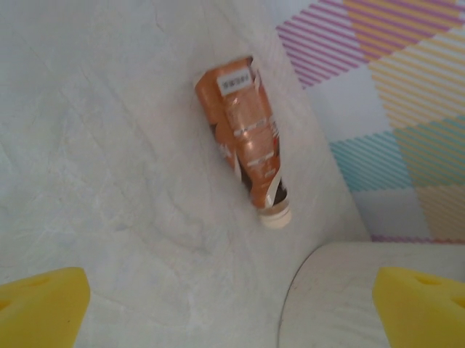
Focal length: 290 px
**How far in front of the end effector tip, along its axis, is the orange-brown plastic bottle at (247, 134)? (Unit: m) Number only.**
0.158

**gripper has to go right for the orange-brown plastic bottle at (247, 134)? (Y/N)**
Y

